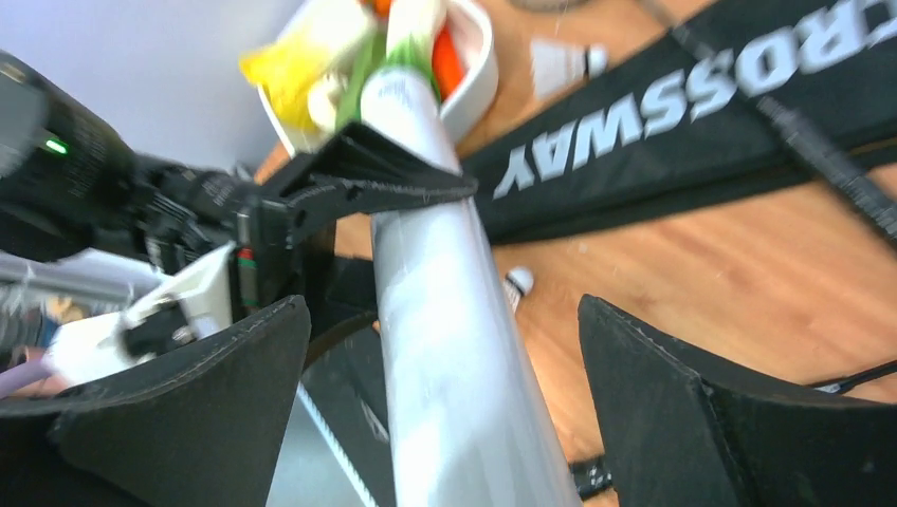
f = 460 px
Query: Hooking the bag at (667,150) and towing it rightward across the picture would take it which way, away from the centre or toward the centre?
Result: Away from the centre.
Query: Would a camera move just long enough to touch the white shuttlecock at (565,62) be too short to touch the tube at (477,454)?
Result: No.
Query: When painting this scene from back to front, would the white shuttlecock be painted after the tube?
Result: No.
